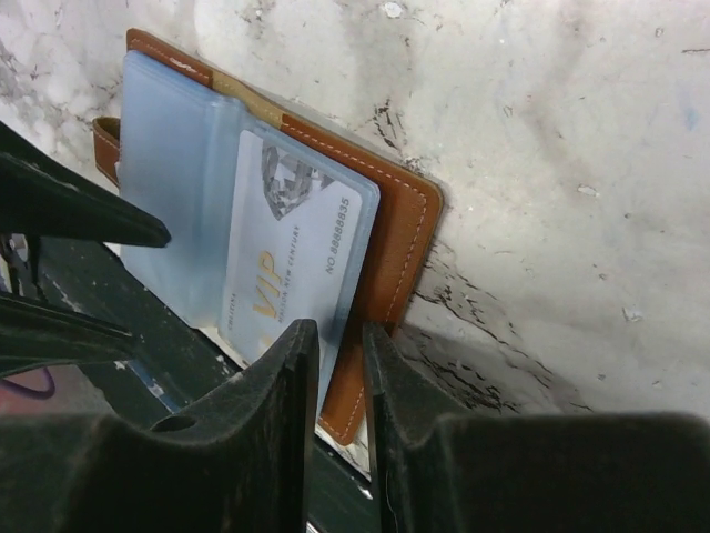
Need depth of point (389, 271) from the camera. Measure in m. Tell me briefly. About 0.138m.
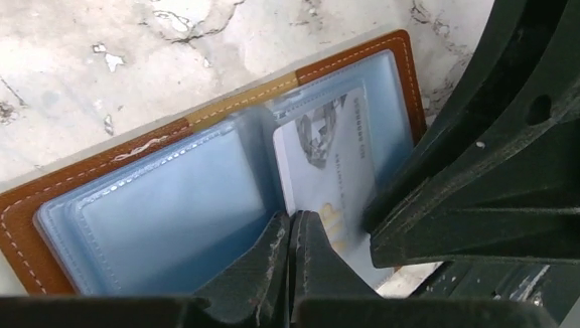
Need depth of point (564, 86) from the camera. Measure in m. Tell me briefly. About 0.111m.
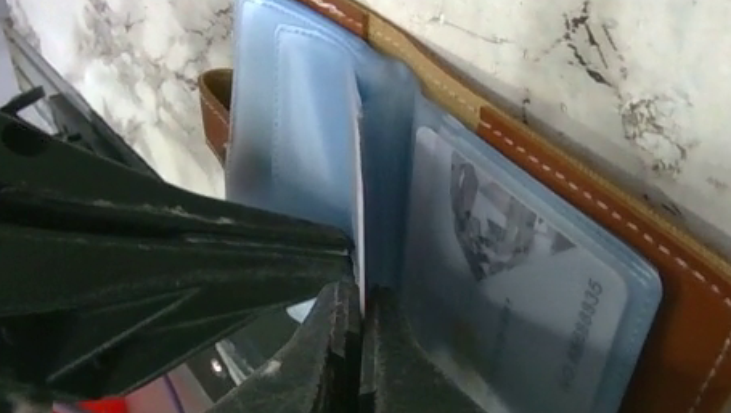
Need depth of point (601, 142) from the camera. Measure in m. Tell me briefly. About 0.110m.
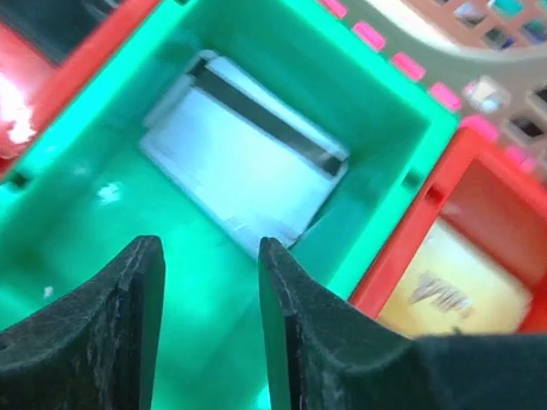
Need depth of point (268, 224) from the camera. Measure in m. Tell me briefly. About 0.256m.
